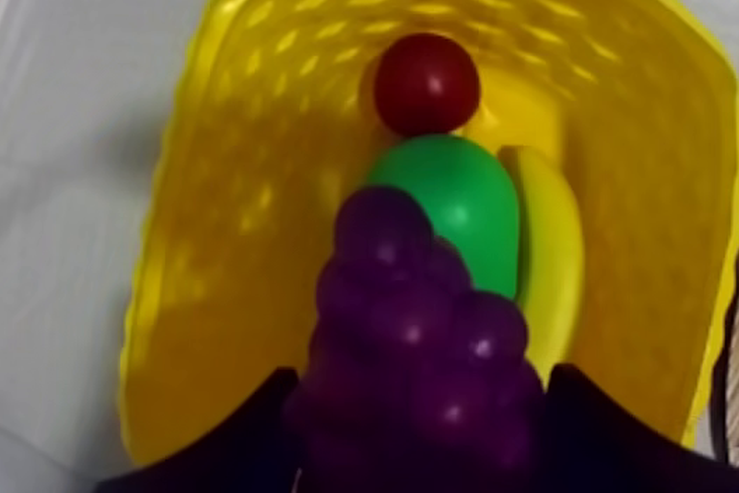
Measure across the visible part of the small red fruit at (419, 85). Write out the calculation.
True size ≈ 4.9 cm
Endpoints: (374, 85), (479, 85)
Apparent size = 479 - 374 = 105 px
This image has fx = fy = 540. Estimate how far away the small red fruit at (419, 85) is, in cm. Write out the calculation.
Distance = focal length × true size / apparent size = 540 × 4.9 / 105 = 25.2 cm
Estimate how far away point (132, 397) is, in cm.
17.3
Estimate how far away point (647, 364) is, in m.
0.185
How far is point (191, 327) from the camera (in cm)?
20.4
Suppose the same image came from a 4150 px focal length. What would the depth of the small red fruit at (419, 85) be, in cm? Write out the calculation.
Distance = focal length × true size / apparent size = 4150 × 4.9 / 105 = 193.7 cm
